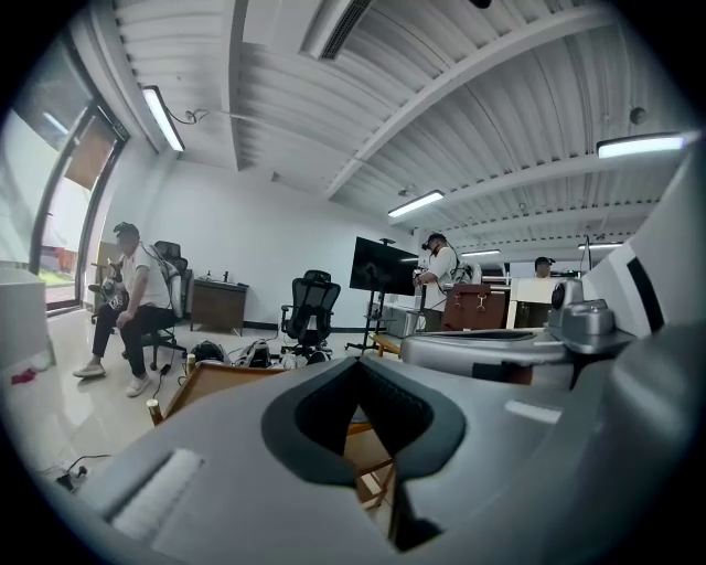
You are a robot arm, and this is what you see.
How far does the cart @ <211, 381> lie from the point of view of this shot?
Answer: 0.34 m
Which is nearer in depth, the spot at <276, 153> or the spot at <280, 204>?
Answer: the spot at <276, 153>
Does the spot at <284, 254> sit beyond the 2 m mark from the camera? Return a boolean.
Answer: true
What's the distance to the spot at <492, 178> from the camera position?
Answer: 1.87 m
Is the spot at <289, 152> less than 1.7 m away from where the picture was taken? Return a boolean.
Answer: false
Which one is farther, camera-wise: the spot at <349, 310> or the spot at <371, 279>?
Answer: the spot at <349, 310>
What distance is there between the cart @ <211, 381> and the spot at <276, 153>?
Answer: 3.09 m
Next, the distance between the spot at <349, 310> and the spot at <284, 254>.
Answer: 1.72 m
